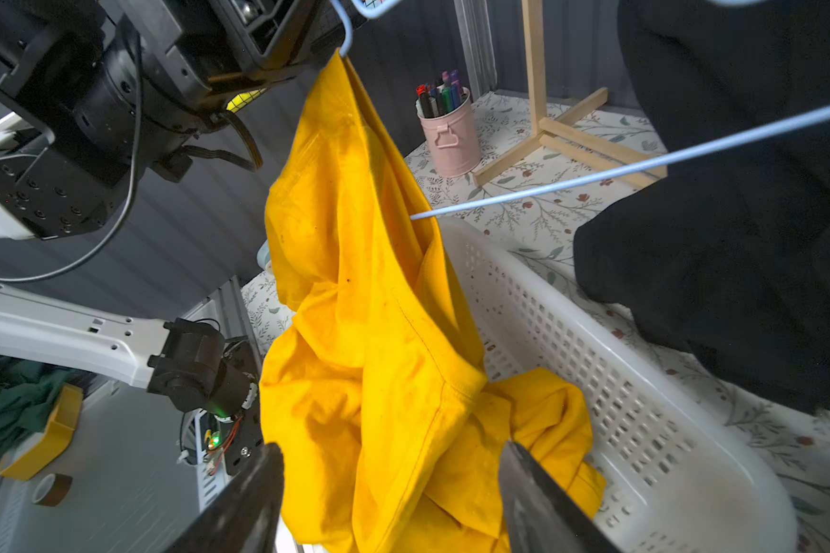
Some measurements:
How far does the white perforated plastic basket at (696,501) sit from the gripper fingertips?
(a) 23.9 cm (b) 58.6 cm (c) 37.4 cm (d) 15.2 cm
(a) 23.9 cm

